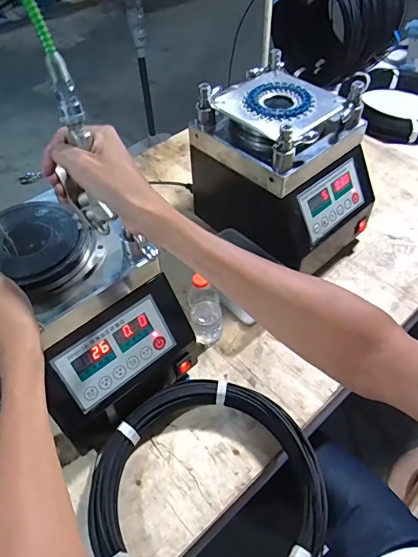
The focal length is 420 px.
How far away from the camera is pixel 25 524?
0.28 metres

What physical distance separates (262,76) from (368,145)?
385 millimetres

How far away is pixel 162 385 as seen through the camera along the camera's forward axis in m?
0.66

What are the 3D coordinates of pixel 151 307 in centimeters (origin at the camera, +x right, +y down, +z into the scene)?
(-7.9, 4.0, 56.6)

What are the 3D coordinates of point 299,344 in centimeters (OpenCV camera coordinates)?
(8.7, 6.4, 39.9)

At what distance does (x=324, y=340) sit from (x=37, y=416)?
0.26m

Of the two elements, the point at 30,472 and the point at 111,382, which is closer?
the point at 30,472

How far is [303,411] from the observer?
641mm

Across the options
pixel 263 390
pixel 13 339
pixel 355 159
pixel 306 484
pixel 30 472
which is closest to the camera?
pixel 30 472

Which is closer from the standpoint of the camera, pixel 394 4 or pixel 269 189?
pixel 269 189

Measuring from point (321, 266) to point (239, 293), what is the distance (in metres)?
0.46

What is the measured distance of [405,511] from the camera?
1.972 feet

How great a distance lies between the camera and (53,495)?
30.7 centimetres

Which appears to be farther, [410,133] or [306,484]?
[410,133]

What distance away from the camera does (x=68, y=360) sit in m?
0.51

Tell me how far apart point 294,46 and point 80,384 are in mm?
1278

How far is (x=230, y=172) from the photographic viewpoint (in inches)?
28.72

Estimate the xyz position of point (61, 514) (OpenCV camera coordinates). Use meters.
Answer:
(-0.108, 0.174, 0.302)

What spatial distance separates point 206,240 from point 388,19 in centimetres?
128.8

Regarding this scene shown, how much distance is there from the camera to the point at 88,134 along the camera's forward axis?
404 millimetres

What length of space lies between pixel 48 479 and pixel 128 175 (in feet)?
0.88

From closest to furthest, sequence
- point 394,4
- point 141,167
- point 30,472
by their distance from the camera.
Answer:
point 30,472, point 141,167, point 394,4

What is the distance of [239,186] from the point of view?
729 mm
